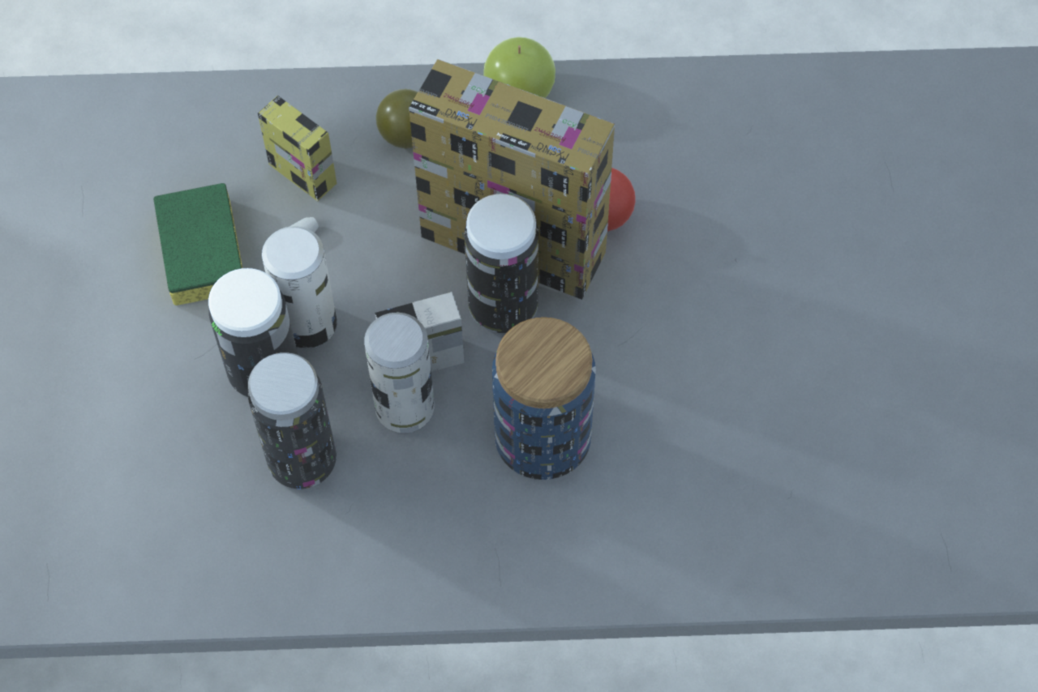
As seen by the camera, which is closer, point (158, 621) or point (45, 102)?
point (158, 621)

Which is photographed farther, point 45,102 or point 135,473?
point 45,102

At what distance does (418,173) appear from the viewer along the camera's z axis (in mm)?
1661

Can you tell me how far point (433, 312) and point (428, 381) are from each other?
63mm

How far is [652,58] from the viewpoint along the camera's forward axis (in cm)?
185.7

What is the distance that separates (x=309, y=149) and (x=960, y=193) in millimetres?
619

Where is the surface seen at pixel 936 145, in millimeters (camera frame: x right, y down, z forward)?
(404, -194, 1807)

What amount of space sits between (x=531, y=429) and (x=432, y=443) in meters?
0.14

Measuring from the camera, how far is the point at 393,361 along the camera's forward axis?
1.55 meters

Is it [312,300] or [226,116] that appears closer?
[312,300]

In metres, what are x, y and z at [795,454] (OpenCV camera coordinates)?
(0.245, 0.097, 1.652)

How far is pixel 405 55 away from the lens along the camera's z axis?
279.1 cm

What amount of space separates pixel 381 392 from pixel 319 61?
1.29 metres

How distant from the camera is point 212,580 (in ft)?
5.25

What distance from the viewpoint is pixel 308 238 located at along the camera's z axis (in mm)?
1603

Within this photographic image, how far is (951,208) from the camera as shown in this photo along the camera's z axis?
1.77m

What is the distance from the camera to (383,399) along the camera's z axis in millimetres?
1608
